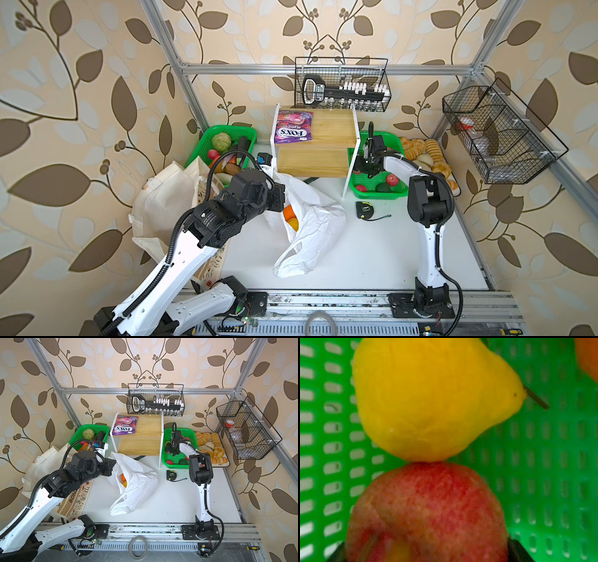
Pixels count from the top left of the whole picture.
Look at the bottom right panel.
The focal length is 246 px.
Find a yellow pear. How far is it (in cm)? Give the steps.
Position in the image: (425, 384)
Edges: (362, 426), (482, 342)
Size in the image = √((482 - 362)² + (426 - 342)²) = 146 px
Real size ≈ 4.9 cm
Depth = focal length · real size / size in the image = 246 · 4.9 / 146 = 8.3 cm
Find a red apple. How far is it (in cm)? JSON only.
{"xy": [425, 506], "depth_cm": 7.3}
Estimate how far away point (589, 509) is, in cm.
10.3
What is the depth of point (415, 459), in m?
0.086
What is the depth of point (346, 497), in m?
0.098
